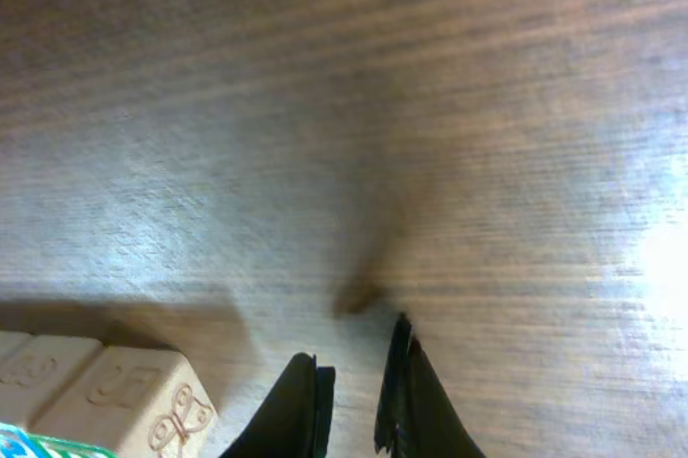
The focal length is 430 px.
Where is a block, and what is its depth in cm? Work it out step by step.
Location: (134, 410)
Opposite edges: (60, 397), (213, 410)
Apparent span = √((213 - 60)² + (410 - 397)²) = 154 px
Physical span ≈ 4.2 cm
Distance from the camera = focal length × physical span / apparent span = 430 × 4.2 / 154 = 11.7 cm
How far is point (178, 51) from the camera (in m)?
0.075
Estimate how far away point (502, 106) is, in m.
0.065
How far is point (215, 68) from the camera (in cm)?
7.5
